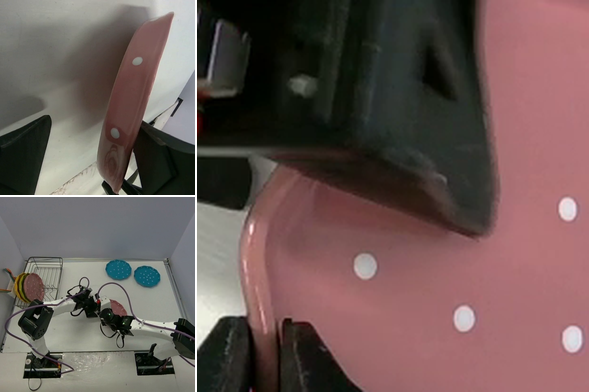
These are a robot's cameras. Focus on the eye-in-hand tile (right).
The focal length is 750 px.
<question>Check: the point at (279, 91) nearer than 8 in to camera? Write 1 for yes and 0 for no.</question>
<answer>1</answer>
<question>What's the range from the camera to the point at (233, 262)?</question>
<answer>22.4 cm.</answer>
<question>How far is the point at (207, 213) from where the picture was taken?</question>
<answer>22.5 cm.</answer>
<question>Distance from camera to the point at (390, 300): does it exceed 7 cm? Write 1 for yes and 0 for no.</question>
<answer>1</answer>
